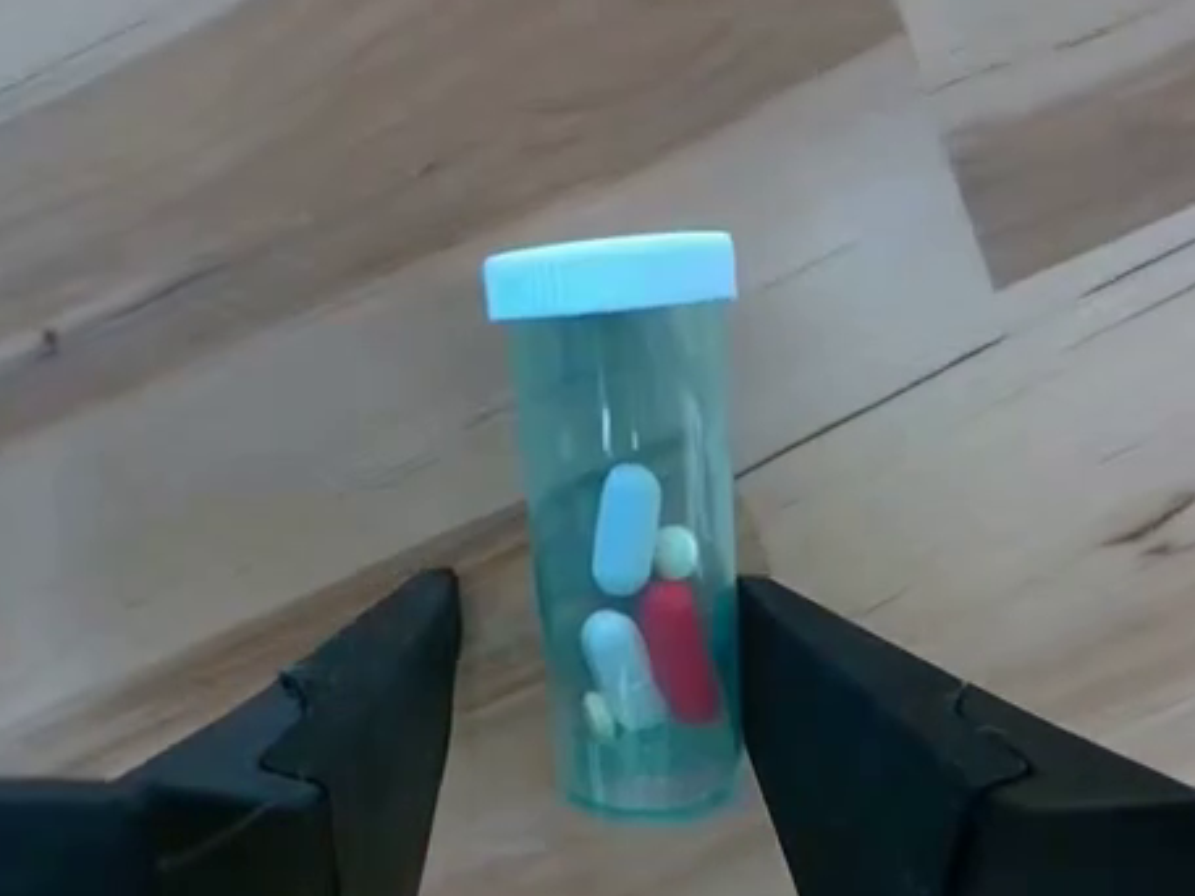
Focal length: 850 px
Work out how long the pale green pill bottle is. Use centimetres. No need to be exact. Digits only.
7
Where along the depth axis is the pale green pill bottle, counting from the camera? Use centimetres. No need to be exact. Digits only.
10
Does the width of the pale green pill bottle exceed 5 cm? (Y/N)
N
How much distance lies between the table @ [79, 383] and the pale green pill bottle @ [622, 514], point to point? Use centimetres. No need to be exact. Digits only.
8
